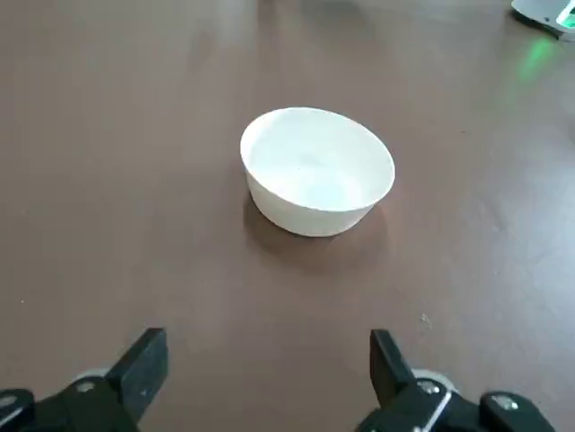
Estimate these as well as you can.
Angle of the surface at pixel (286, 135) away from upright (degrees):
29°
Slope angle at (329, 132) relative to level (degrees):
61°
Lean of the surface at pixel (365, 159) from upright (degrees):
22°
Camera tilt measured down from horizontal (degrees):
49°
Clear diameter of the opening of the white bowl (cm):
11.4 cm
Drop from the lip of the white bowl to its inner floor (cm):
4.2 cm
